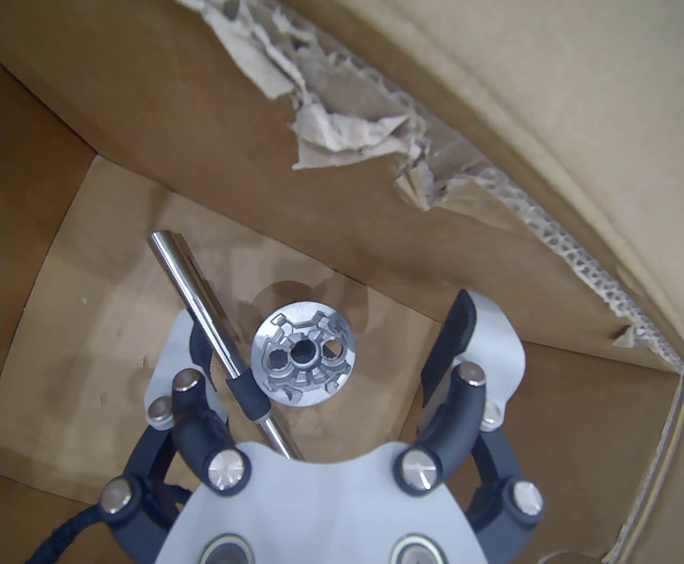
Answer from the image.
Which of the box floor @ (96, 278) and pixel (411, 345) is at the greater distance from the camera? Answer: Pixel (411, 345)
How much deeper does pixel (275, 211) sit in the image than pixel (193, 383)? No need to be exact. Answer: Approx. 48 mm
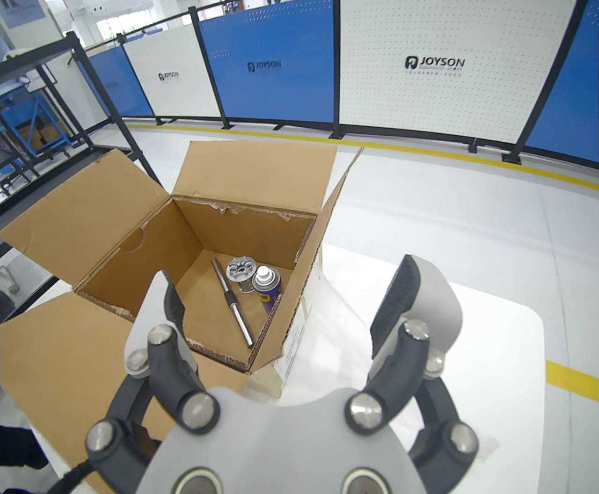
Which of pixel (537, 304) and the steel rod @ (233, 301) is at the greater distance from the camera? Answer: Pixel (537, 304)
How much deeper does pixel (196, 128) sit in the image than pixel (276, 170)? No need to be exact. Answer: Approx. 2461 mm
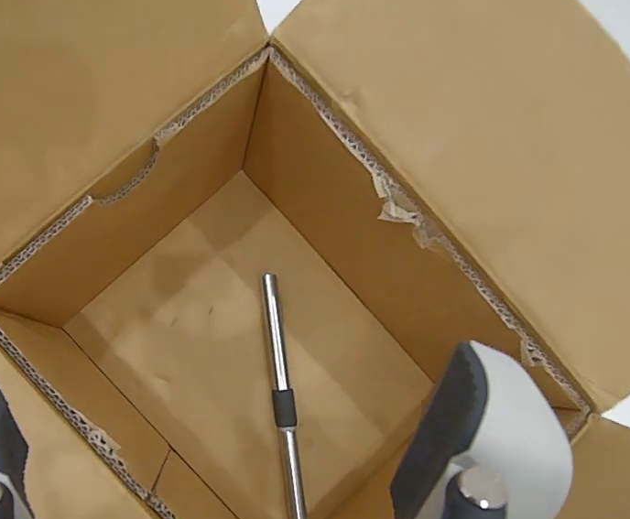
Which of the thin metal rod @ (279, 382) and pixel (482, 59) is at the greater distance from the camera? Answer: The thin metal rod @ (279, 382)
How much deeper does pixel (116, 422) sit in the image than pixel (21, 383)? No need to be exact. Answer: Approx. 71 mm
